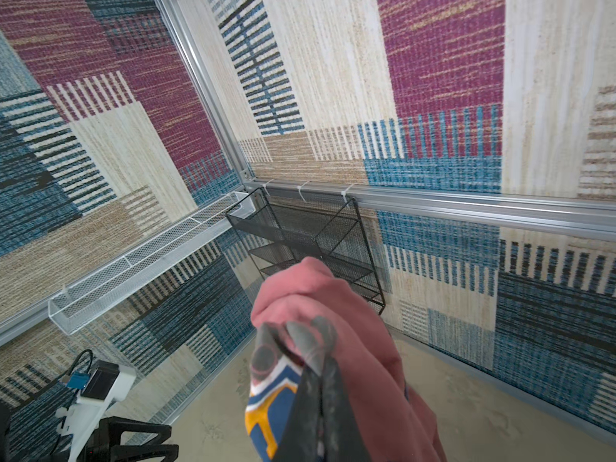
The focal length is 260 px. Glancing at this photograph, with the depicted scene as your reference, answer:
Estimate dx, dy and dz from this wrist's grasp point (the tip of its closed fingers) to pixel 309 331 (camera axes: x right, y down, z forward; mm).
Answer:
(-3, -15, 2)

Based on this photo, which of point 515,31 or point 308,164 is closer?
point 515,31

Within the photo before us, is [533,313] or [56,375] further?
[56,375]

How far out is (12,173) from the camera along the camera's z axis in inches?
19.21

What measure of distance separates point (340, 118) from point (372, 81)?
0.086m

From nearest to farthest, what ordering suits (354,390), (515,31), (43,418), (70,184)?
(354,390), (515,31), (70,184), (43,418)

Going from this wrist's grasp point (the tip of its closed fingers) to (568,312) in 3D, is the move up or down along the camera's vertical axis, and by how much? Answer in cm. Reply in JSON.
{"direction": "down", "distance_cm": 6.4}

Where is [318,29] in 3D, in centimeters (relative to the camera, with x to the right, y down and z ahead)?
(1.7, -28.4, 38.7)

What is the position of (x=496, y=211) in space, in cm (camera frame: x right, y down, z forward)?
(24.7, -2.4, 32.8)

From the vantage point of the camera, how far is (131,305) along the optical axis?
65.4cm

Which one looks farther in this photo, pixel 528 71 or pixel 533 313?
pixel 533 313

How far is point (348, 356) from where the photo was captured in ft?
0.301

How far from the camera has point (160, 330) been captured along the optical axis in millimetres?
707

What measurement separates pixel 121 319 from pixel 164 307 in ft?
0.301

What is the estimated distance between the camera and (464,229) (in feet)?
1.359

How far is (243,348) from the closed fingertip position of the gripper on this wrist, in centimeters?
78.5

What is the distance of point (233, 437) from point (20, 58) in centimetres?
80.0

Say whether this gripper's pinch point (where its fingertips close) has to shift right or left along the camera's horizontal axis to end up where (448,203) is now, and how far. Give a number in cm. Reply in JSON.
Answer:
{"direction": "right", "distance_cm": 20.1}

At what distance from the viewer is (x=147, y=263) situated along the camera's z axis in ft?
2.023

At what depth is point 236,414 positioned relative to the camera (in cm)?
64.3

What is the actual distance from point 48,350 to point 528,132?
0.904m

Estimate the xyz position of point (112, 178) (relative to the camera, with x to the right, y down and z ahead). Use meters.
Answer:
(-0.422, -0.107, 0.584)

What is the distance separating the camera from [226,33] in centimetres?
52.6

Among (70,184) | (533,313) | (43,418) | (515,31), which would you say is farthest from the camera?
(43,418)

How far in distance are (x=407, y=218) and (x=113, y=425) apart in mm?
524

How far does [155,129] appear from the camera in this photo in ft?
2.038

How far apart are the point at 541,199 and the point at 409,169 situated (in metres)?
0.174
